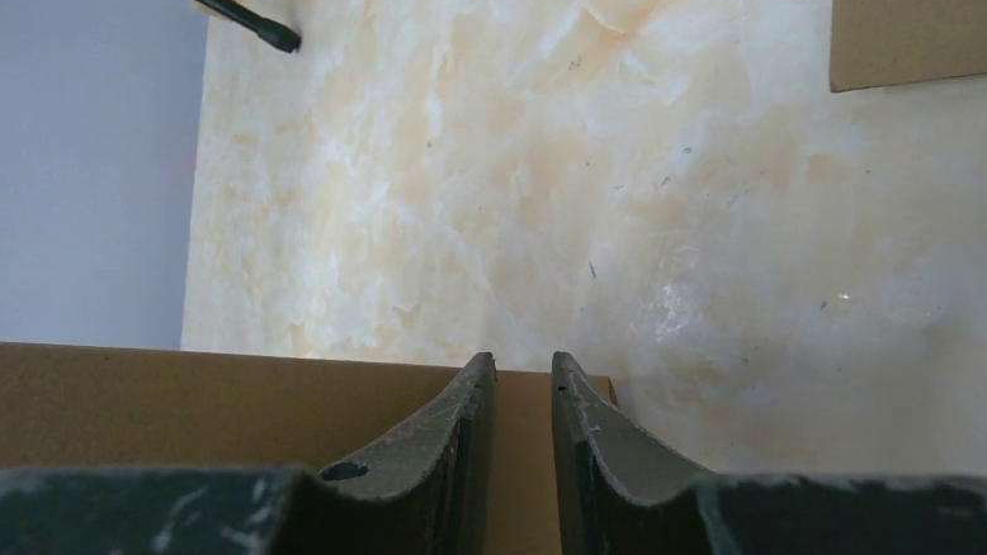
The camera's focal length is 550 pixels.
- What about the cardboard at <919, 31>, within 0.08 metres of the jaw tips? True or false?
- false
